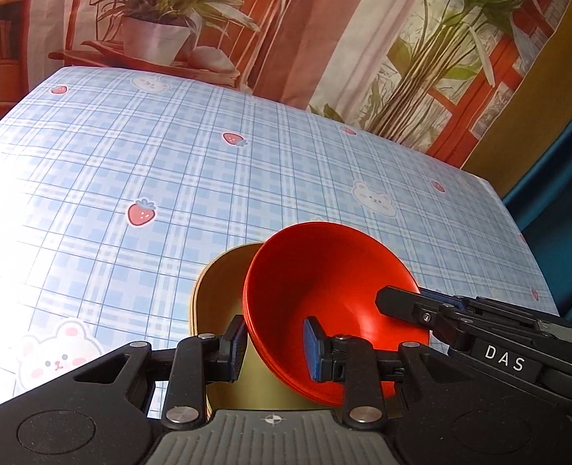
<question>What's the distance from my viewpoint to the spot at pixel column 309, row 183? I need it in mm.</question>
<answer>It's about 370 millimetres away.</answer>
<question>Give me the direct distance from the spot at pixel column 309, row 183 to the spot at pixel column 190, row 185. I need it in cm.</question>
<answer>14.2 centimetres or so.</answer>
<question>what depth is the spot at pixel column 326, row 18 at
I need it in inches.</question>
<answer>Roughly 18.4 inches.</answer>
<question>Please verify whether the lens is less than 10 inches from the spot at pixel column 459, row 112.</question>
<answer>no</answer>
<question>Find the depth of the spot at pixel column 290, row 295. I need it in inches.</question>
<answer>Looks like 7.7 inches.</answer>
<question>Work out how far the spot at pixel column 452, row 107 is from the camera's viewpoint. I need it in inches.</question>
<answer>The depth is 22.5 inches.</answer>
